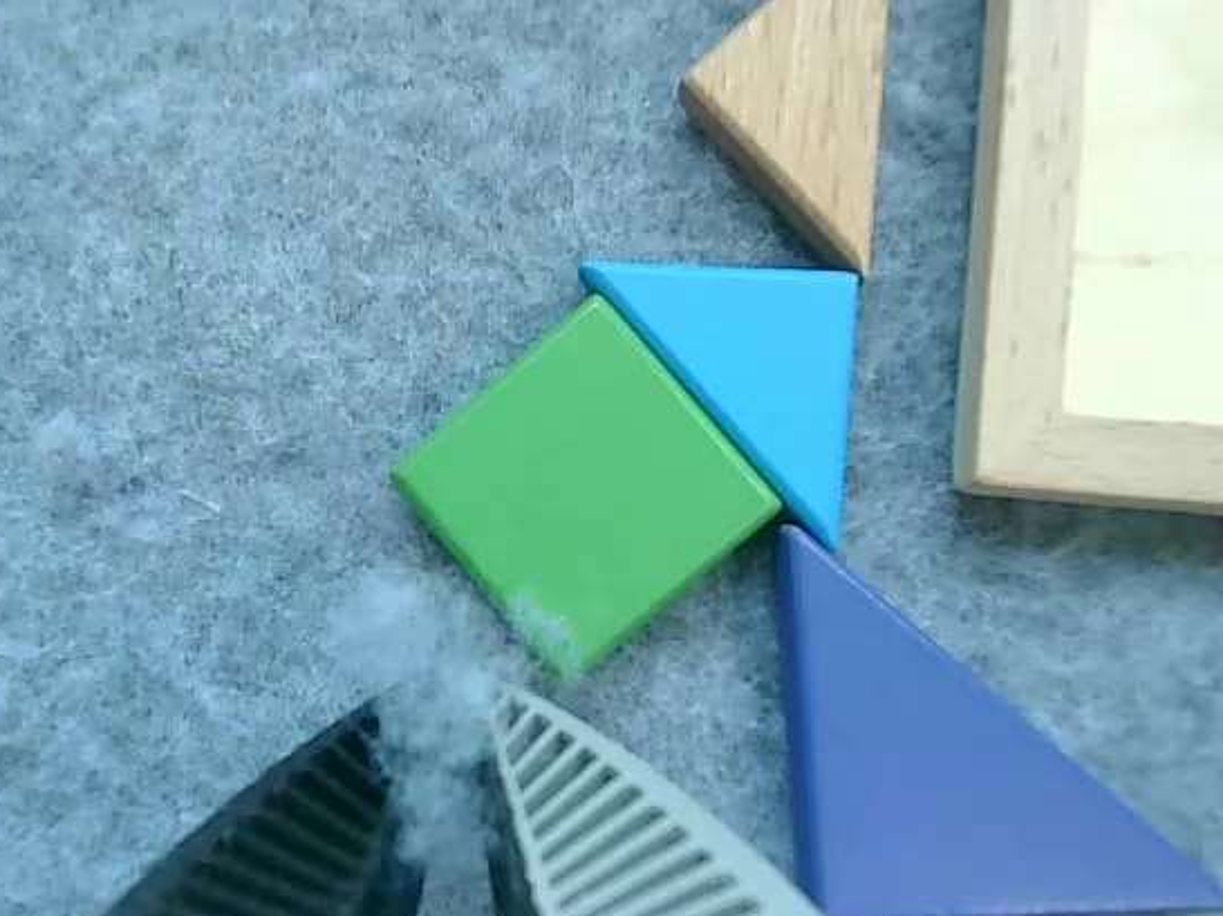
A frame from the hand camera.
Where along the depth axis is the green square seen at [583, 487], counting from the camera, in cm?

12.1 cm

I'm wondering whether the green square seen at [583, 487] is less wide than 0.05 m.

yes

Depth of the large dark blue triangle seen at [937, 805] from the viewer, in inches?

4.5 in

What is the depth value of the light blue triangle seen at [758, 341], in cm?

12.1 cm

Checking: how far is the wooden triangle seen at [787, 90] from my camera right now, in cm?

12.2 cm

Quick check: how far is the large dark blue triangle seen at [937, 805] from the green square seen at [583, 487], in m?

0.054 m

